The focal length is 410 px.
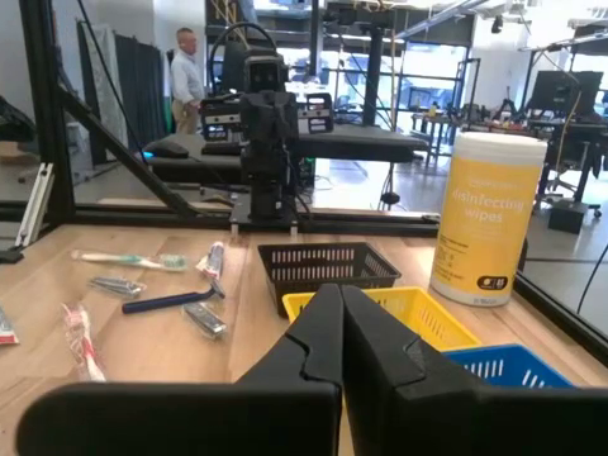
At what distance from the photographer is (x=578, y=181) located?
406.3 centimetres

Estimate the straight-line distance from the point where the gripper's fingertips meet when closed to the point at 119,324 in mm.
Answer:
399

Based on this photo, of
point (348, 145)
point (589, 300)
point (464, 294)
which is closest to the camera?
point (464, 294)

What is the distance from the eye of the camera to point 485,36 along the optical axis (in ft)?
15.123

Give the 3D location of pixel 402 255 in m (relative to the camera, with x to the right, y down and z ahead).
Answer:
(0.165, 0.046, 0.689)

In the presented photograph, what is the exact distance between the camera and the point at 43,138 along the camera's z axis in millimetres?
676

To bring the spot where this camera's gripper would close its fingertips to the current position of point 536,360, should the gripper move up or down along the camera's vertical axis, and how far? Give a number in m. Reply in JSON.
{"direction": "down", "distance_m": 0.088}

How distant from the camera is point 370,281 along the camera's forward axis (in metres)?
0.461

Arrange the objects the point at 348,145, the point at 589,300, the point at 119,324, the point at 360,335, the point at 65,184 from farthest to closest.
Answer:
the point at 589,300
the point at 348,145
the point at 65,184
the point at 119,324
the point at 360,335

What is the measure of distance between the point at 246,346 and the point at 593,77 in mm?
4217

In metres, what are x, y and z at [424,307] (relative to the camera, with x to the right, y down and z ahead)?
(0.128, 0.084, 0.432)

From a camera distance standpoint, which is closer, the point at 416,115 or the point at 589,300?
the point at 589,300

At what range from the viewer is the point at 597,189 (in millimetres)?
4426

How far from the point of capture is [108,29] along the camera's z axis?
464.4 cm

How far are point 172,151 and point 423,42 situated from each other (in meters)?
4.444

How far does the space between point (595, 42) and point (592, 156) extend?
1.743 meters

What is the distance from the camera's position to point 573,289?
103.70 inches

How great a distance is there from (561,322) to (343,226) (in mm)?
389

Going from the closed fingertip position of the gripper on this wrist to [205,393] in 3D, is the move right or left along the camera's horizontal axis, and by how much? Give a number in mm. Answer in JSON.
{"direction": "left", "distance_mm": 19}

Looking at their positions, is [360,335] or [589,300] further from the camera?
[589,300]

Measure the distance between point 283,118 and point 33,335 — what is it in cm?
36.7

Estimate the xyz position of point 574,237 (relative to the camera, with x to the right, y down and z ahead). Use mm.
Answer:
(2365, 83, 3553)

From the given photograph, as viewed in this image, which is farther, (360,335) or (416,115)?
(416,115)

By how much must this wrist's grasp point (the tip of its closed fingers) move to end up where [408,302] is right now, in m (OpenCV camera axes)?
(0.103, 0.062, 0.340)

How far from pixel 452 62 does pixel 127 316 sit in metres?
5.049

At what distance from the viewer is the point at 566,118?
11.487 feet

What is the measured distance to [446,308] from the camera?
0.524 meters
